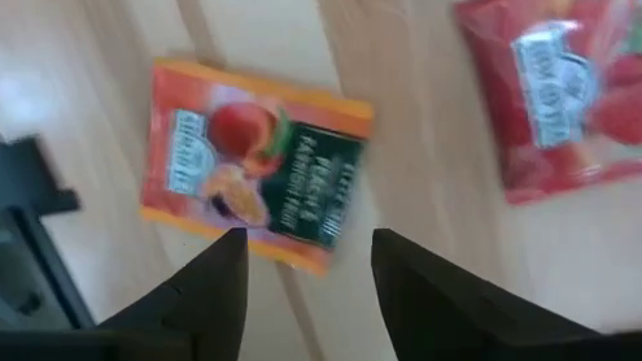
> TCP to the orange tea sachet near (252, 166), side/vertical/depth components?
Left: 1.7 cm, up: 0.5 cm, forward: 4.4 cm
